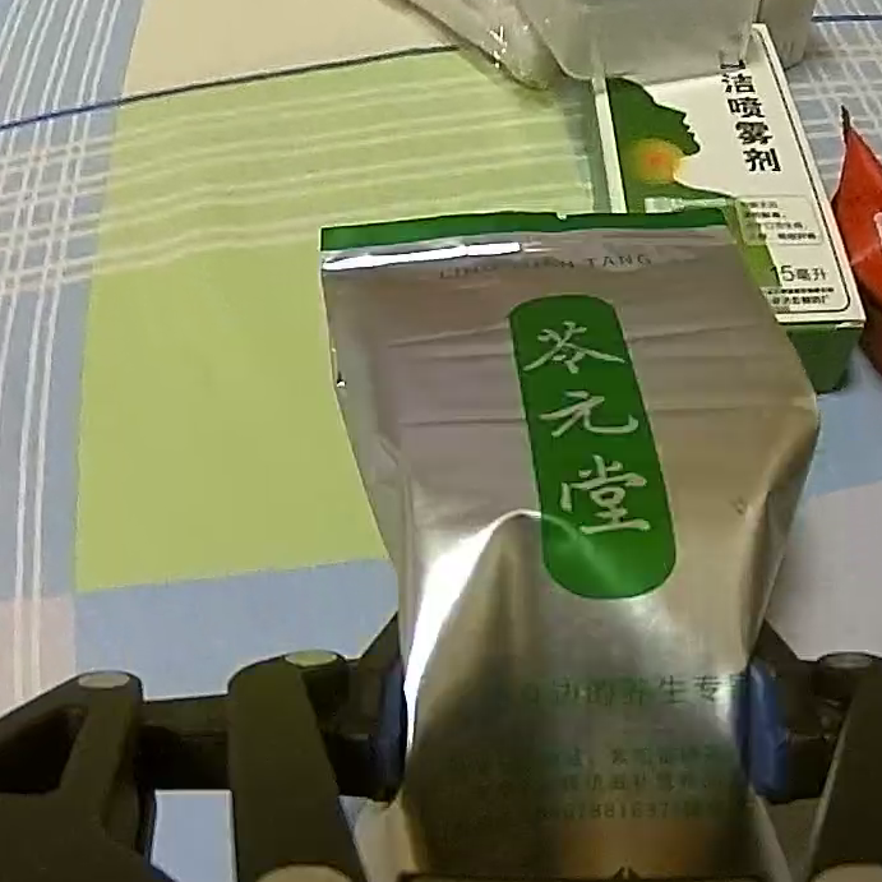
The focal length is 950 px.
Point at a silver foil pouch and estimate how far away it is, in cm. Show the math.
Position in the image: (591, 493)
Edges: (394, 564), (789, 525)
Span in pixels = sqrt((789 - 394)^2 + (564 - 525)^2) = 397 px
Real span ≈ 5.5 cm
Depth = focal length * real span / span in pixels = 950 * 5.5 / 397 = 13.2 cm
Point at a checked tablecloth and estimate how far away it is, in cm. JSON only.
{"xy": [4, 289], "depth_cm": 24.1}
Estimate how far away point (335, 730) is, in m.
0.096
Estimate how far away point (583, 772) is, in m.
0.112
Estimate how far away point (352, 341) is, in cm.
15.2
